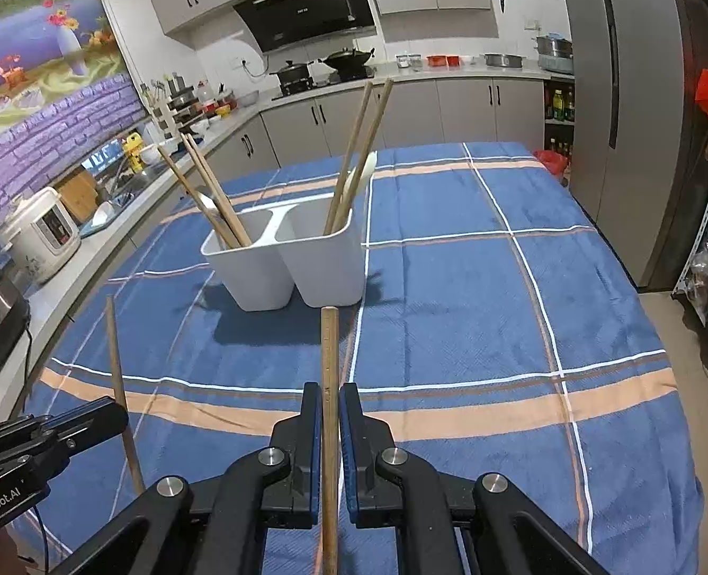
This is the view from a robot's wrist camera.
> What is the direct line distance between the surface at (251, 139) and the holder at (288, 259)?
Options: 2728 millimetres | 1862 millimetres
1862 millimetres
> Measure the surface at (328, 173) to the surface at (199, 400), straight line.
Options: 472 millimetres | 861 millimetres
472 millimetres
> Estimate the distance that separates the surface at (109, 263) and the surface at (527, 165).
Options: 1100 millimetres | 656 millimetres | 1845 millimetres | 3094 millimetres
1100 millimetres
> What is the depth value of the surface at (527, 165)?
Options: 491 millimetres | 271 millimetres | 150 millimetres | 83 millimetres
491 millimetres
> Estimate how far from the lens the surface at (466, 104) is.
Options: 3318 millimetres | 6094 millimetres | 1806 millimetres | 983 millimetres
1806 millimetres
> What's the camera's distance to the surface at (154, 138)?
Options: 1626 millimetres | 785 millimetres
1626 millimetres
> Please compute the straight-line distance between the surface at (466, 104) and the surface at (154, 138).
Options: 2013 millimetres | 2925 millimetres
2013 millimetres
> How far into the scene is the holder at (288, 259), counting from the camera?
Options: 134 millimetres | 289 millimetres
289 millimetres
